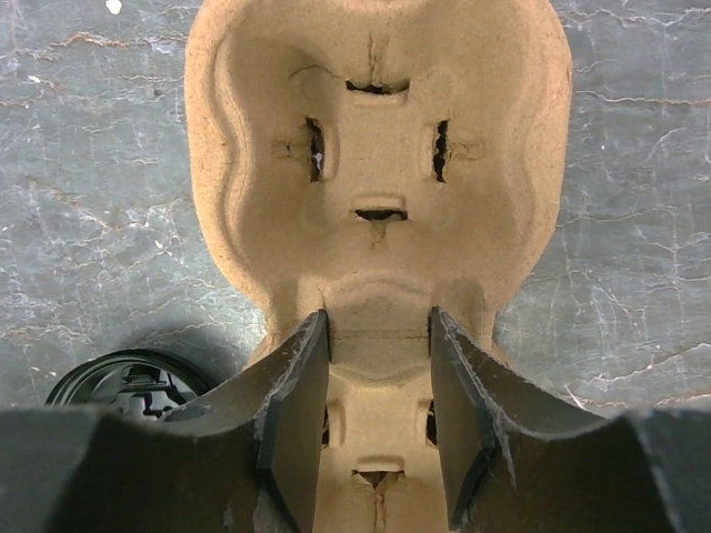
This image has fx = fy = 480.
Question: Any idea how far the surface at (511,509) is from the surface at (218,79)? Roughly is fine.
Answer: 13cm.

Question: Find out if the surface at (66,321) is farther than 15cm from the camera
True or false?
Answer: True.

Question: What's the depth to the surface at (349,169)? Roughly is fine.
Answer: 18cm.

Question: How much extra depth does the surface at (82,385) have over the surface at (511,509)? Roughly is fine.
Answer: 18cm.

